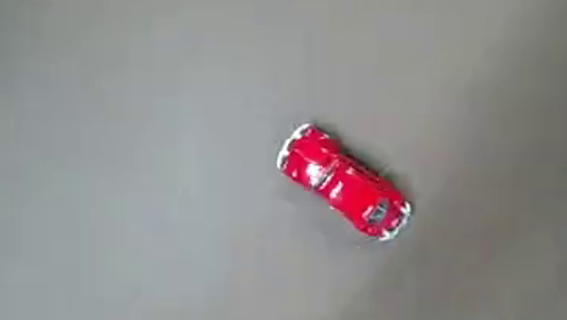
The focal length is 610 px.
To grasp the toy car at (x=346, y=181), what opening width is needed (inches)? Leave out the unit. 1.7
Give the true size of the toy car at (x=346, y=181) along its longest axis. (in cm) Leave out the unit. 11.7
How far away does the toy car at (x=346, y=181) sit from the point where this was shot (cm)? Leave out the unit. 47.2
